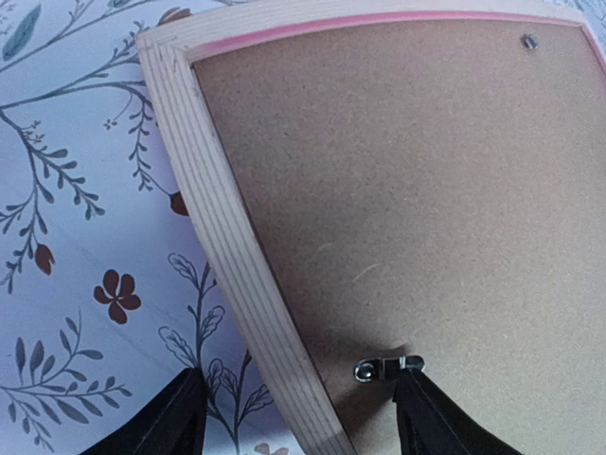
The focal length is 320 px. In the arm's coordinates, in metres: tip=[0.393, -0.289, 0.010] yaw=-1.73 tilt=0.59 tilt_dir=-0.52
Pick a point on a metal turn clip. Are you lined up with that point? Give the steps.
Metal turn clip: at (387, 368)
Spot straight below the gripper: (301, 386)
Offset right in the picture ≈ 0.028 m
Offset up in the picture ≈ 0.004 m
Picture right, in the arm's axes = (cos(yaw), sin(yaw)) = (cos(-1.73), sin(-1.73)) = (-0.159, -0.987)
Picture up, in the arm's axes = (-sin(yaw), cos(yaw)) = (0.987, -0.159)
Move = offset right × picture right + offset up × picture up = 0.028 × (-0.159, -0.987) + 0.004 × (0.987, -0.159) = (-0.001, -0.028) m
Goal = tip + move = (0.393, -0.289) + (-0.001, -0.028) = (0.392, -0.317) m
Distance to move = √((-0.001)² + (-0.028)²) = 0.028 m
Lined up (within 0.02 m)? 0.028 ≥ 0.02, so no
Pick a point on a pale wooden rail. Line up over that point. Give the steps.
Pale wooden rail: at (222, 238)
Spot straight below the gripper: (301, 386)
Offset right in the picture ≈ -0.024 m
Offset up in the picture ≈ 0.047 m
Picture right, in the arm's axes = (cos(yaw), sin(yaw)) = (cos(-1.73), sin(-1.73)) = (-0.159, -0.987)
Picture up, in the arm's axes = (-sin(yaw), cos(yaw)) = (0.987, -0.159)
Move = offset right × picture right + offset up × picture up = -0.024 × (-0.159, -0.987) + 0.047 × (0.987, -0.159) = (0.050, 0.016) m
Goal = tip + move = (0.393, -0.289) + (0.050, 0.016) = (0.443, -0.273) m
Distance to move = √(0.050² + 0.016²) = 0.052 m
Lined up to begin with (within 0.02 m)? 0.052 ≥ 0.02, so no
